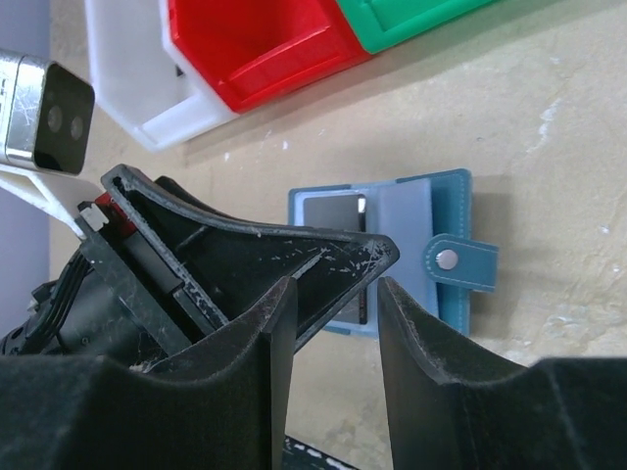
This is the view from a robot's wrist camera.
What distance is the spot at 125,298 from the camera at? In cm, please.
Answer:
16.6cm
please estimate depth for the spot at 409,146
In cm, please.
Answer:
26.5cm
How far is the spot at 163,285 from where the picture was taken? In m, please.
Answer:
0.169m
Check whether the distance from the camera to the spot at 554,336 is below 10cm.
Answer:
No
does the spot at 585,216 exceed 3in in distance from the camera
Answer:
Yes
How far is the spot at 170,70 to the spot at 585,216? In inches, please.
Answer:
14.9in
